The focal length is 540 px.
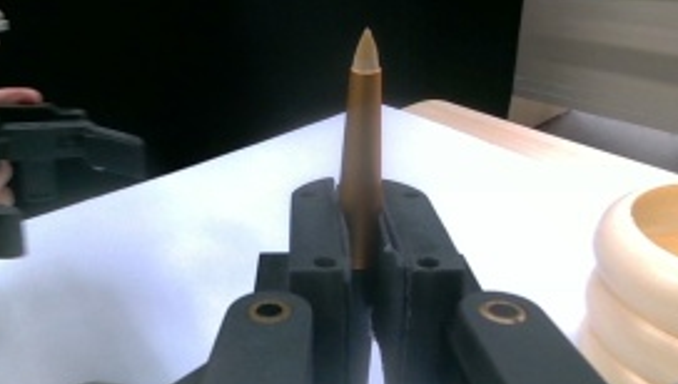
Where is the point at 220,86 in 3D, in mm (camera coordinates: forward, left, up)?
(1271, 282, 251)

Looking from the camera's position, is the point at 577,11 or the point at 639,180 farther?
the point at 577,11

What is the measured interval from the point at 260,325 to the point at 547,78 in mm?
1836

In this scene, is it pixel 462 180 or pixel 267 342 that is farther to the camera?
pixel 462 180

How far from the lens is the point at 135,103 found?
1.163m

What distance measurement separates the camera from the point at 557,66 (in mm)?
1695

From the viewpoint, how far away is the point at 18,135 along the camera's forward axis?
0.296 metres

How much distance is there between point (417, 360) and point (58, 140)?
294mm

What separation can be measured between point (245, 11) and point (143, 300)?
0.996 m

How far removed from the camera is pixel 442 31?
4.868ft

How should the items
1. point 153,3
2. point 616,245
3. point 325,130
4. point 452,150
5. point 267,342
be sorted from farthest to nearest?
point 153,3 > point 325,130 > point 452,150 > point 616,245 > point 267,342

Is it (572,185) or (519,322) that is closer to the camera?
(519,322)

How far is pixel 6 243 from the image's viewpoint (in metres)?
0.221

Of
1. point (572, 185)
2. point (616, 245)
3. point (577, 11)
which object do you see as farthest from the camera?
point (577, 11)

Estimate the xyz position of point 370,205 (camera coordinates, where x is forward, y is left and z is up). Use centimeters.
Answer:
(9.2, -0.5, -0.2)

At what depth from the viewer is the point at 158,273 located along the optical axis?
16.52 inches

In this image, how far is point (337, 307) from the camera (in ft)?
0.253

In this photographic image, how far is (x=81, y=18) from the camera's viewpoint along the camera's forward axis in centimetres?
104.9

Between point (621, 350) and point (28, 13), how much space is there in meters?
1.109

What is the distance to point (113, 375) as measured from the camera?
329 millimetres

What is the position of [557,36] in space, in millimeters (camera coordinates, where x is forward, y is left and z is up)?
(1655, -650, 467)

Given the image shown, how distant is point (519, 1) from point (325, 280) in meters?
1.386

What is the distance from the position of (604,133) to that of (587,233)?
1647 millimetres
